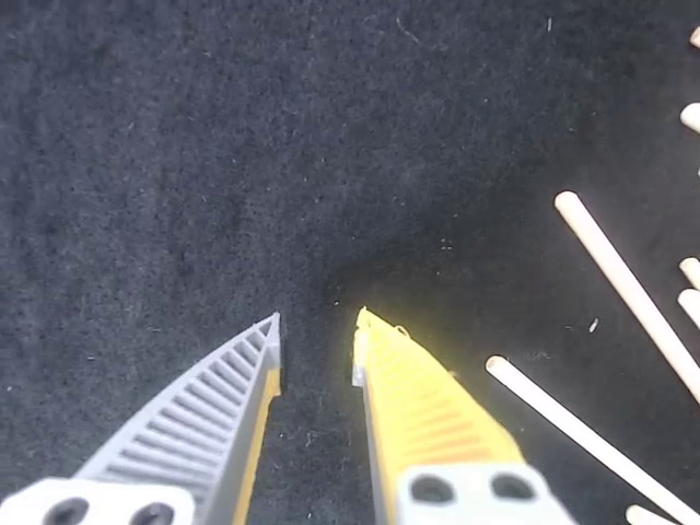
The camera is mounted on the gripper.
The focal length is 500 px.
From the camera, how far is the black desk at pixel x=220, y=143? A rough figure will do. 13 centimetres
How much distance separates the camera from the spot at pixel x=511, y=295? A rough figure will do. 14 centimetres
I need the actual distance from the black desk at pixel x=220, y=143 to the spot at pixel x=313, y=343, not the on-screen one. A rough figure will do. 6 centimetres
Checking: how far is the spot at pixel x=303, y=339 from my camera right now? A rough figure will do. 14 centimetres
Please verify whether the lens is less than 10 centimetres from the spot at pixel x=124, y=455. yes
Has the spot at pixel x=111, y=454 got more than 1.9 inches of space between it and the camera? yes
